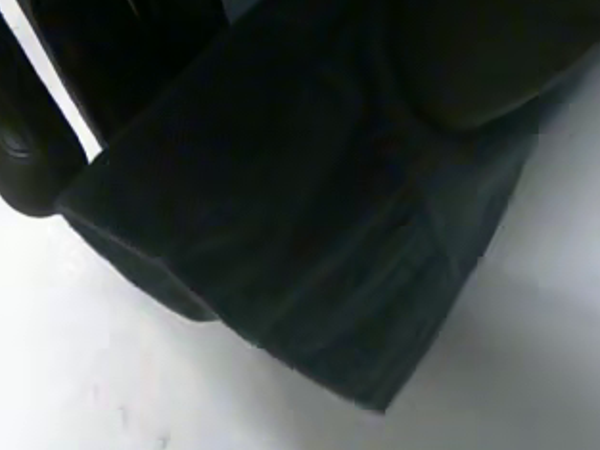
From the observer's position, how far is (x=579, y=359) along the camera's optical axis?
0.680 feet

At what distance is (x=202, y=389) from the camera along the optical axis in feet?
0.861

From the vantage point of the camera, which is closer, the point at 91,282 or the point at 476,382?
the point at 476,382

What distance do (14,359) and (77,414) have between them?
0.053m

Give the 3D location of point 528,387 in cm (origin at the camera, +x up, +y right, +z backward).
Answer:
(-4.4, 6.1, -21.1)

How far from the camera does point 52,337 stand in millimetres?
313

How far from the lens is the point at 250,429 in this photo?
24.6 centimetres

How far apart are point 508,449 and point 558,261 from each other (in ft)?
0.179

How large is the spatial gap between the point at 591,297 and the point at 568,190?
3.4cm

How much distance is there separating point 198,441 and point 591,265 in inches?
5.34

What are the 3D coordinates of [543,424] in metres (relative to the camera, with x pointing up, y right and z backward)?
(-0.052, 0.063, -0.205)

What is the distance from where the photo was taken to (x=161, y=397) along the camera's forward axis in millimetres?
270

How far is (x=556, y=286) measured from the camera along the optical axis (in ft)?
0.717

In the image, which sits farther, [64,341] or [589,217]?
[64,341]

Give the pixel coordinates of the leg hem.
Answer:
[326, 196]

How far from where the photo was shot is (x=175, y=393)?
0.879 ft

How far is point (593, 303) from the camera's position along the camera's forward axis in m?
0.212
